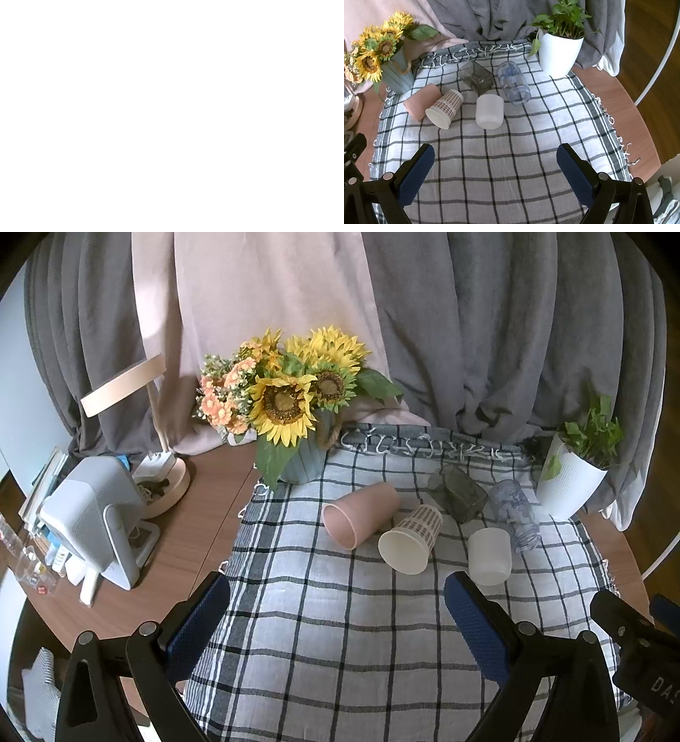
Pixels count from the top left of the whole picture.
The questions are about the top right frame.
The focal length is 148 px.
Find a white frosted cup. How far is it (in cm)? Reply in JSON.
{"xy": [490, 111], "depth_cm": 32.7}
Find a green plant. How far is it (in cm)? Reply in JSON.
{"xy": [560, 54], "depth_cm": 37.2}
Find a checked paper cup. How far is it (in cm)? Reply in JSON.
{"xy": [445, 109], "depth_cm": 34.1}
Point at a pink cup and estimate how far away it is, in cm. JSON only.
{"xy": [422, 101], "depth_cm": 36.9}
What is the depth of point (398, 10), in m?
0.349
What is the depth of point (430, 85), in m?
0.400
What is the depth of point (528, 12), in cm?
46.5
